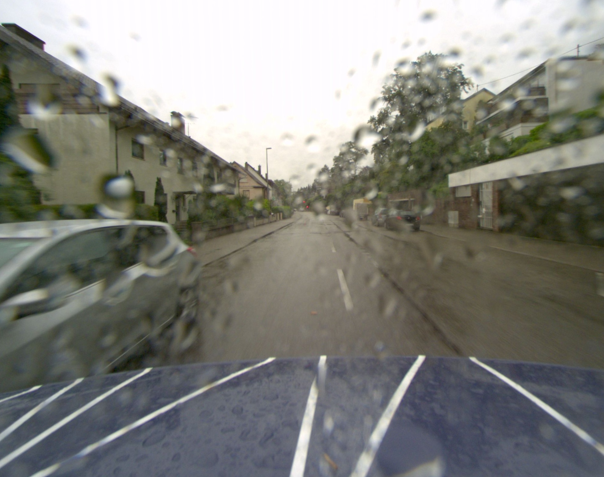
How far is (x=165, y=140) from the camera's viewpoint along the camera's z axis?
1972 centimetres

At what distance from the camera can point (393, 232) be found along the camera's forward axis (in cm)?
1804

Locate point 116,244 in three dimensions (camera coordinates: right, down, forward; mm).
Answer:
(-1867, 49, 3152)

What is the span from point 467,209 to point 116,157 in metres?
19.6

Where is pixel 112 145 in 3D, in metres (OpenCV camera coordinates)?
(-9.07, -4.56, 14.47)

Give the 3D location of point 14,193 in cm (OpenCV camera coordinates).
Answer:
(-537, -88, 587)

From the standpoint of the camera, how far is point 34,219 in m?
7.00

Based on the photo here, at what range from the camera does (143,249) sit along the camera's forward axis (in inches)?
139

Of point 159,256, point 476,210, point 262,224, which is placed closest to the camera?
point 159,256

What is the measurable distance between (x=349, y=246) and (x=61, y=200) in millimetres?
13659

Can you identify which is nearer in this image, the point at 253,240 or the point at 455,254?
the point at 455,254

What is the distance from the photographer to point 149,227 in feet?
35.9

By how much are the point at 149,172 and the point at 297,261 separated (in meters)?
13.3

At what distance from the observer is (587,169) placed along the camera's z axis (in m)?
9.01

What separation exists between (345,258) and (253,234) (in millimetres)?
11476

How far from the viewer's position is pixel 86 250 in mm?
2795

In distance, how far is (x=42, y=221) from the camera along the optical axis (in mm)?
8392

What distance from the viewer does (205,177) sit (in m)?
24.0

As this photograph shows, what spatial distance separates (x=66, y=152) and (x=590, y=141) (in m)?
21.4

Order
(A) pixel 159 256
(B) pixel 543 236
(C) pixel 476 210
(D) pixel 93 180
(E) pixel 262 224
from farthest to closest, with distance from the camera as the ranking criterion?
(E) pixel 262 224
(C) pixel 476 210
(D) pixel 93 180
(B) pixel 543 236
(A) pixel 159 256

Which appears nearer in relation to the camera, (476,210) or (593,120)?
(593,120)

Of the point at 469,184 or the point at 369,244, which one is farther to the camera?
the point at 469,184

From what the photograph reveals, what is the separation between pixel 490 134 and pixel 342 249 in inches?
1150
